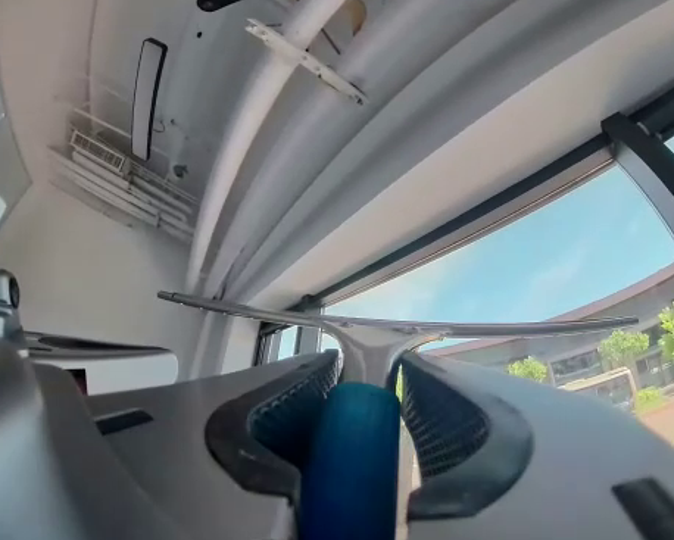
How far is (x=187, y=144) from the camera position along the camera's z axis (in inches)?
76.48

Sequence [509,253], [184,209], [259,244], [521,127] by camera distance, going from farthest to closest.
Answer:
[184,209] → [259,244] → [509,253] → [521,127]

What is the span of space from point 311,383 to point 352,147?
79.9 centimetres

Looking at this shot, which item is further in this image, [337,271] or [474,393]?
[337,271]

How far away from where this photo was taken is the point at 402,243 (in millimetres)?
869

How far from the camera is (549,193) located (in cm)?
47.4

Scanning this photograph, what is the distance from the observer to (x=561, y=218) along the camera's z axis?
1.540 ft

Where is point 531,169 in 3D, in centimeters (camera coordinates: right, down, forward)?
(57.9, -29.5, 46.8)

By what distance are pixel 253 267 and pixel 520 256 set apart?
1604 millimetres

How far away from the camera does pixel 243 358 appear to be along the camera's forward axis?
6.097 ft

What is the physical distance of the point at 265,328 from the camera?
1.972m

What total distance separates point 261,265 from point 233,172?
0.803 metres

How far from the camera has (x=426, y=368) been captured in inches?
3.44

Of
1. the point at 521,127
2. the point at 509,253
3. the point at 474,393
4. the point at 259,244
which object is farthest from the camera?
the point at 259,244

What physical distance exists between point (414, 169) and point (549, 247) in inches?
19.79

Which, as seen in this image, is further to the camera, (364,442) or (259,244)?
(259,244)

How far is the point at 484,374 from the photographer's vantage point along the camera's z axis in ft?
0.238

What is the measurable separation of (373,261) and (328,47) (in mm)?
847

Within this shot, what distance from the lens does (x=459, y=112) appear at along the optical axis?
423 mm

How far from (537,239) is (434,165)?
430 millimetres

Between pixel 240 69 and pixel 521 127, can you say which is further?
pixel 240 69

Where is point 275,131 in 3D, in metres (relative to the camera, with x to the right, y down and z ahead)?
(-0.252, -0.526, 0.763)

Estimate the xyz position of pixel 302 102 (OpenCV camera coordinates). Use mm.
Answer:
(-132, -545, 616)
